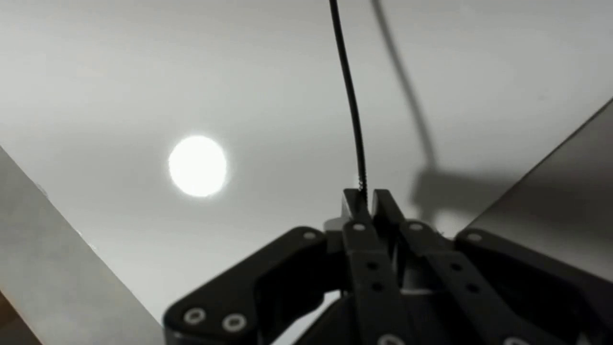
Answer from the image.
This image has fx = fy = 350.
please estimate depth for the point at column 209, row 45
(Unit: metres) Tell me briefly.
About 0.236 meters from the camera.
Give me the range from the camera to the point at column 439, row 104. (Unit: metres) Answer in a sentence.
It's 0.199 meters away.
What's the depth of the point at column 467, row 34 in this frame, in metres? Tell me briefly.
Roughly 0.190 meters from the viewpoint.
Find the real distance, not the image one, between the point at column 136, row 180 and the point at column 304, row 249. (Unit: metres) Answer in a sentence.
The distance is about 0.204 meters.
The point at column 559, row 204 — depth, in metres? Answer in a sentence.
That's 0.190 meters.
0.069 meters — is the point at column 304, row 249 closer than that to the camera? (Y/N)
N
